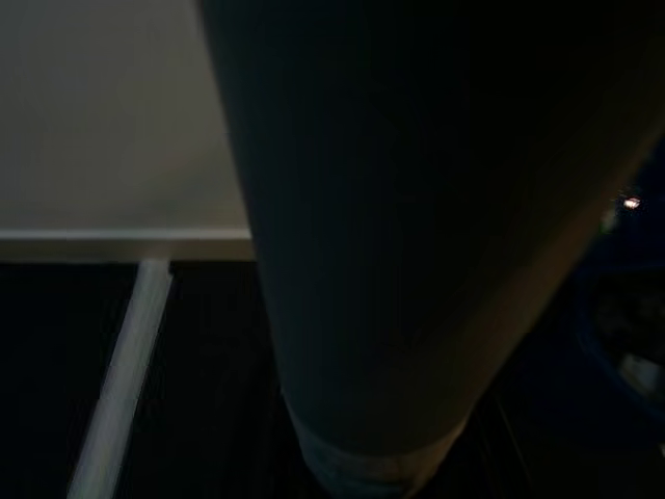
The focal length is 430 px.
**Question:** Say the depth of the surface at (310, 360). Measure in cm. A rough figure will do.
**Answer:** 6 centimeters.

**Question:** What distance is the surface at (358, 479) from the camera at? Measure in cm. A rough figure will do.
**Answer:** 7 centimeters.

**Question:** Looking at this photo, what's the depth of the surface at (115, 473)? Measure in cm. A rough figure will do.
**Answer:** 63 centimeters.

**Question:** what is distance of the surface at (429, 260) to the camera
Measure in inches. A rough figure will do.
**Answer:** 2 inches.

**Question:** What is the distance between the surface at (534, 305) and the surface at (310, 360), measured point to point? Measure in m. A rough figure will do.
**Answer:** 0.03 meters.

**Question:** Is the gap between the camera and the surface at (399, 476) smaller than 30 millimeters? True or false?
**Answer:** False.

